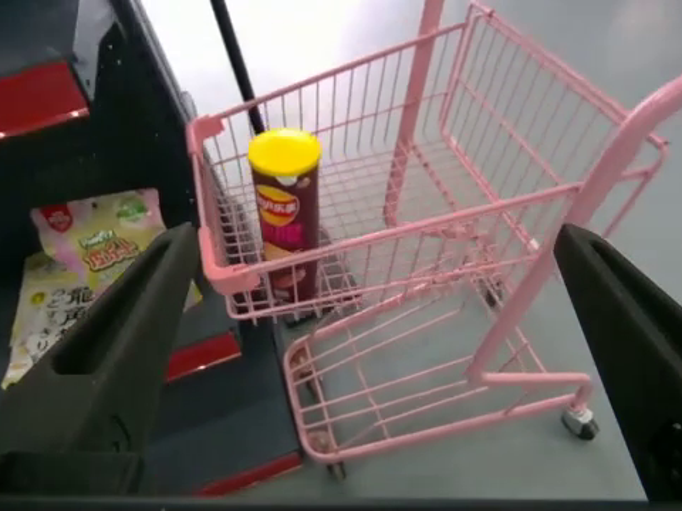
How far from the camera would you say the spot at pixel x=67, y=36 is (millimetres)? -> The spot at pixel x=67, y=36 sits about 376 millimetres away.
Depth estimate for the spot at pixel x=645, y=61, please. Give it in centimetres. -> That's 206.7 centimetres.
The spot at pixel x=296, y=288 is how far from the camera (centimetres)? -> It's 54.0 centimetres away.
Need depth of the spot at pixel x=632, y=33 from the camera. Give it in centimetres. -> 221.8 centimetres from the camera.
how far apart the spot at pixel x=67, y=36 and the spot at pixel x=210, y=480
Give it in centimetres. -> I'd say 84.5 centimetres.
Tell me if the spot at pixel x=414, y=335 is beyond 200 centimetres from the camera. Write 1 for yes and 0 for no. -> 0
